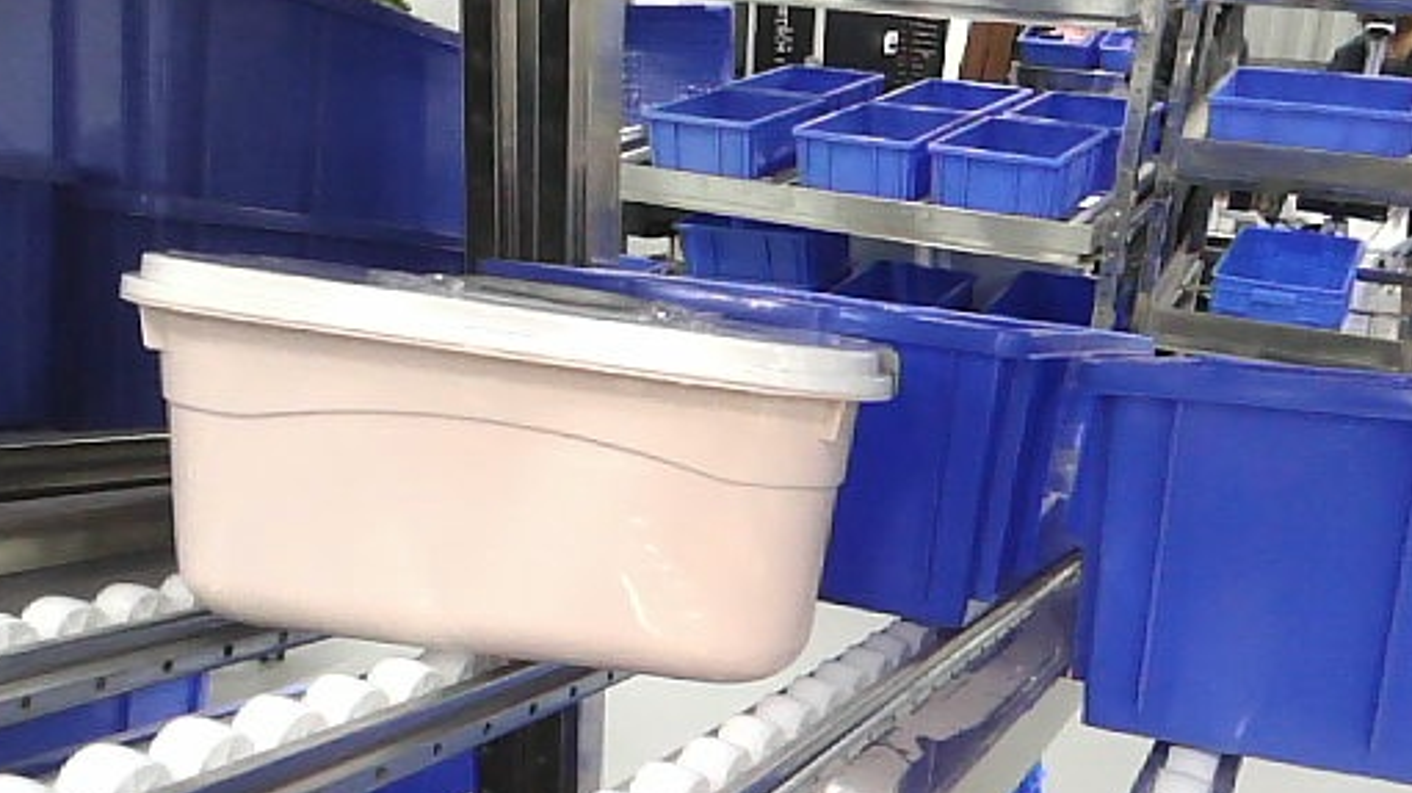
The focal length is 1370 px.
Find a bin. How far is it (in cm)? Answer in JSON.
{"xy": [495, 495], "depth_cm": 54.3}
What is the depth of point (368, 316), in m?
0.530
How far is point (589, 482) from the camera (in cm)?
53.7
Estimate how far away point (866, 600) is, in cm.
75.5
